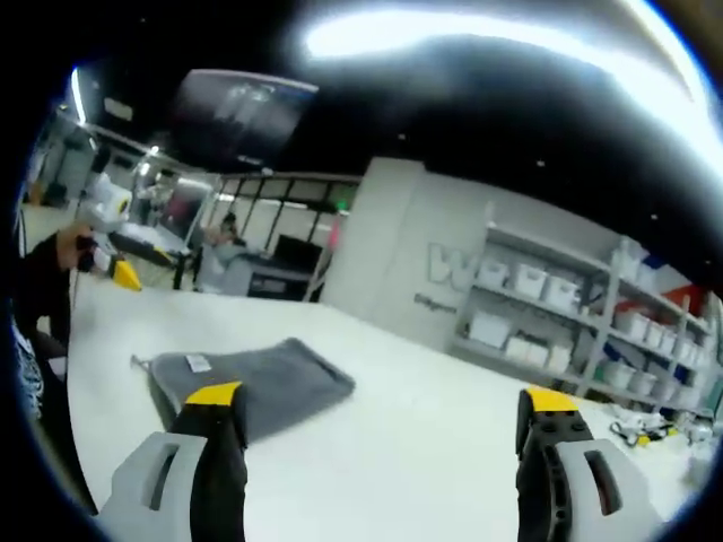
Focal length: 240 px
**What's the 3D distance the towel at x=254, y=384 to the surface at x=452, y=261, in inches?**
107.1 in

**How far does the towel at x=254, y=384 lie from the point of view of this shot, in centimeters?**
30.2 cm

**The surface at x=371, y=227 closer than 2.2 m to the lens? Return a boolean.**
false

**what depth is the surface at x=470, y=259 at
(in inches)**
105.9 in

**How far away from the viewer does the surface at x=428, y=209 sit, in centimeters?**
293.6 cm

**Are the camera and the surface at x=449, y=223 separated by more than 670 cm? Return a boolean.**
false

